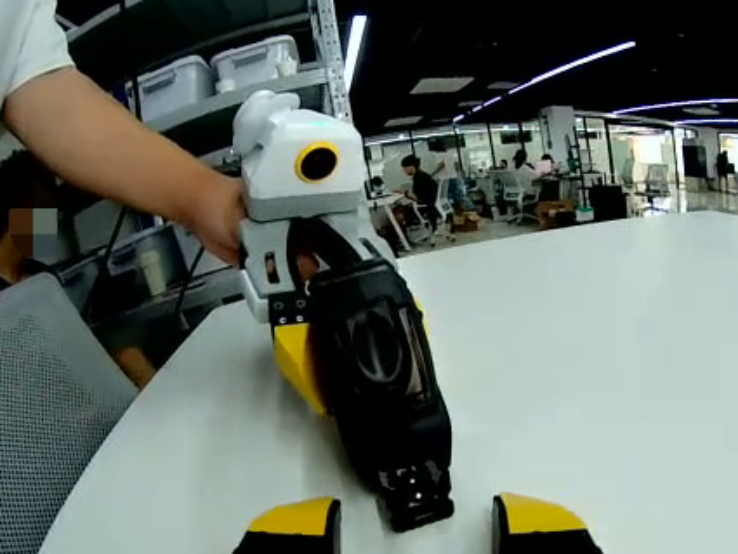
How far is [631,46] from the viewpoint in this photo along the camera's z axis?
2927 mm

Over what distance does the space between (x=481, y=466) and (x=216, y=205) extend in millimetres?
248

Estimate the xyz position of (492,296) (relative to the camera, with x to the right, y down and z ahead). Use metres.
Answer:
(0.116, 0.017, 0.334)

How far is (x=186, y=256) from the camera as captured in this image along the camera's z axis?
1283mm

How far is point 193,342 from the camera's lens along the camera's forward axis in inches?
16.05

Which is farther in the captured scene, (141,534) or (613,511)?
(141,534)

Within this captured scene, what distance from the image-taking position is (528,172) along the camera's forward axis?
15.679ft

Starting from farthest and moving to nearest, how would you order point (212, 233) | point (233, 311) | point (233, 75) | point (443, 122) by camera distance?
point (443, 122) → point (233, 75) → point (233, 311) → point (212, 233)

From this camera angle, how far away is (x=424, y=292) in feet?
1.28

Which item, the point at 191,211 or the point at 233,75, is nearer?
the point at 191,211

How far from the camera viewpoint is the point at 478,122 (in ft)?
17.27

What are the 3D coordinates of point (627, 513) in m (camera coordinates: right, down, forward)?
(0.088, 0.080, 0.084)

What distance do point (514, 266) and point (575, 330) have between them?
201mm

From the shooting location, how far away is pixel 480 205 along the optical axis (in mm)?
5183

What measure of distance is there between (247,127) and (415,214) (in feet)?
13.77

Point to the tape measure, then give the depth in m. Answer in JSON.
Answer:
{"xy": [379, 374], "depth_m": 0.125}

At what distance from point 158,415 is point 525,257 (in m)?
0.45

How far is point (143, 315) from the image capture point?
1025mm
